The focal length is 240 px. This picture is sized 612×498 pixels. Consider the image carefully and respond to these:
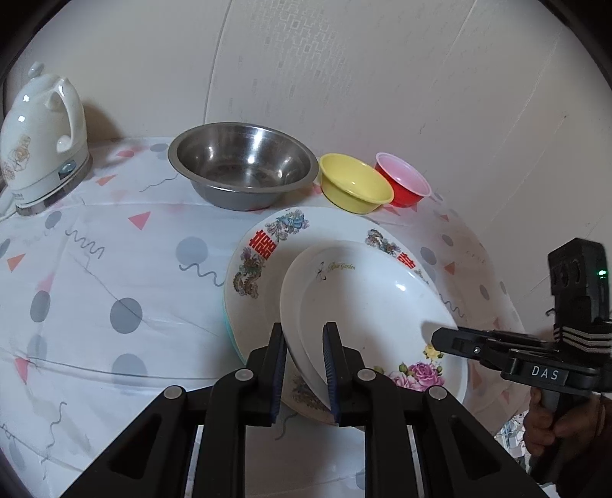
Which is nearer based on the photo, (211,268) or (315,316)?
(315,316)

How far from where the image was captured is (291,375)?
0.432 feet

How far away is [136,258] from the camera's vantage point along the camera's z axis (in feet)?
0.57

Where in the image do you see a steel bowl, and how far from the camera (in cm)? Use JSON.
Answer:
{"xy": [241, 164], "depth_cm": 28.9}

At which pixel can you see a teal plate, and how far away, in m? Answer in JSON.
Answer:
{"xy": [230, 333], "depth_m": 0.139}

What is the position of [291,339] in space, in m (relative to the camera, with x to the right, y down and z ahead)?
(-0.006, 0.035, 0.110)

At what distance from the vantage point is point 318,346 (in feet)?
0.47

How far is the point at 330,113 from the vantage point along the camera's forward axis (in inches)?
13.88

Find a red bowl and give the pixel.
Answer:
[403,184]

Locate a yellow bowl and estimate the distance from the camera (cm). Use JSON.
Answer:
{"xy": [354, 184], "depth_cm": 35.3}

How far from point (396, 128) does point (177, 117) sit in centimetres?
41.7

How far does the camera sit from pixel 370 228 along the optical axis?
24.3 centimetres

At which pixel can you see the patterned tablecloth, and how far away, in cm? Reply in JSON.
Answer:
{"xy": [115, 268], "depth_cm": 15.9}

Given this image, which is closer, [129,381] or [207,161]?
[129,381]

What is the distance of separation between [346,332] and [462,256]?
0.33 m

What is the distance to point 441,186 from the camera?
57.1cm

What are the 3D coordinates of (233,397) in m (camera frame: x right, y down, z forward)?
(-0.023, 0.042, 0.065)

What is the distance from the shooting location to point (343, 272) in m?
0.19

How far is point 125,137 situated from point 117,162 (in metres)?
0.09

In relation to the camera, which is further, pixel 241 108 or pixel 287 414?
pixel 241 108

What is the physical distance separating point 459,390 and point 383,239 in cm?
16.7

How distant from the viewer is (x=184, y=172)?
0.18m

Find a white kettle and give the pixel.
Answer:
[38, 130]
